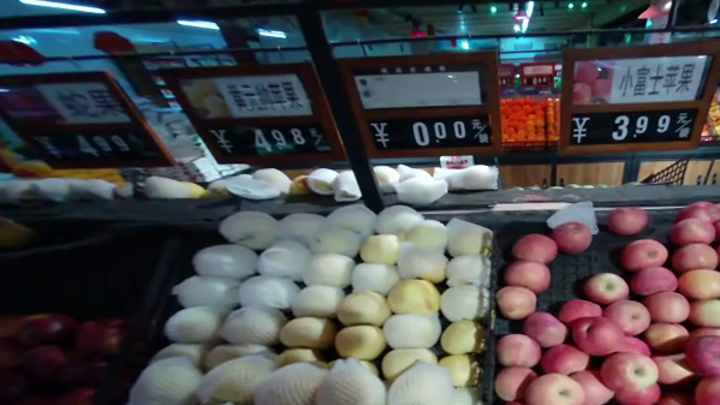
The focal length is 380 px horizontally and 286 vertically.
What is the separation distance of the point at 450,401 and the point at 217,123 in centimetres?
86.8

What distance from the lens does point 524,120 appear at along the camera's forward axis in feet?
10.229

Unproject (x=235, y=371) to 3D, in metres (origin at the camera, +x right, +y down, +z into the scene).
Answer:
(-0.175, 0.308, 0.561)

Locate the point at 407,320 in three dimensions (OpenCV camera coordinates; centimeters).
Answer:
(6.3, 23.9, 59.1)

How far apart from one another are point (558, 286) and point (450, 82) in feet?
1.743

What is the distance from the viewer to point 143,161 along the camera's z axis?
1.169 m

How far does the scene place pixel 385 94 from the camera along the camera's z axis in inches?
33.56

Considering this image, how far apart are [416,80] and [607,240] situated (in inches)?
21.02

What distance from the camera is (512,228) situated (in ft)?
2.484

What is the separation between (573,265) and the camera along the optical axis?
0.620m

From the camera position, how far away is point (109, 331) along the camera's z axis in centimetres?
82.7

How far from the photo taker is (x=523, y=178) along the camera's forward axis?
10.145 feet

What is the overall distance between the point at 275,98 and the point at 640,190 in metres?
0.894

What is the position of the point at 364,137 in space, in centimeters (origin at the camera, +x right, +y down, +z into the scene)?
(2.2, -16.8, 91.9)

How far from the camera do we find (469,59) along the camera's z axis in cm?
78.6

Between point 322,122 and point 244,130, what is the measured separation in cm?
17.2

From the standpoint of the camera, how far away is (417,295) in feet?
2.001
